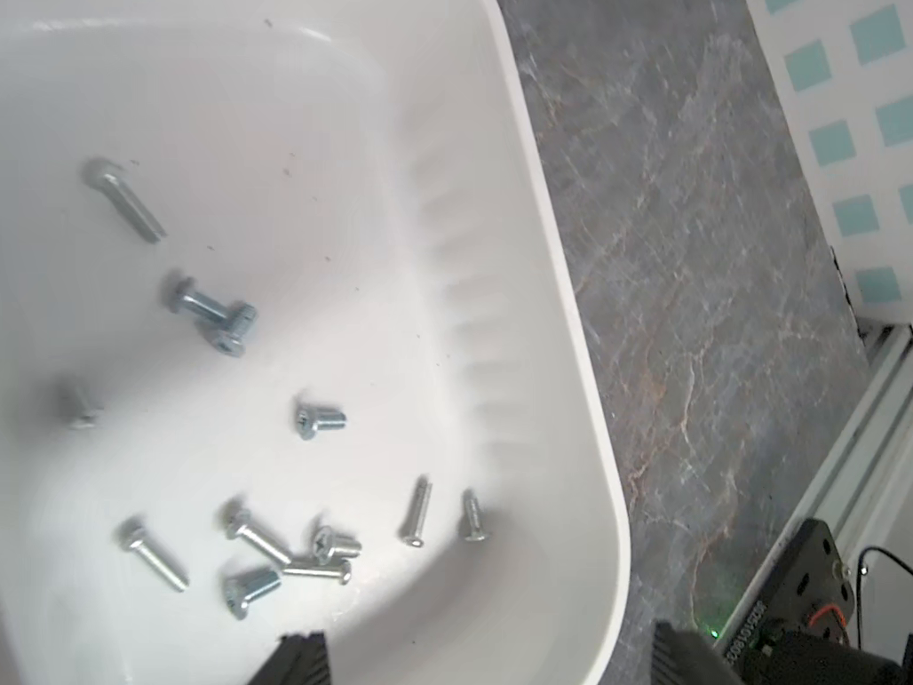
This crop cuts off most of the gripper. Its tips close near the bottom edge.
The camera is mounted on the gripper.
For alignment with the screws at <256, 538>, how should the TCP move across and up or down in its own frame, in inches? left: 2.8 inches, down: 2.0 inches
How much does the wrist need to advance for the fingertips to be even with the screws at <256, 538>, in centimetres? about 7.8 centimetres
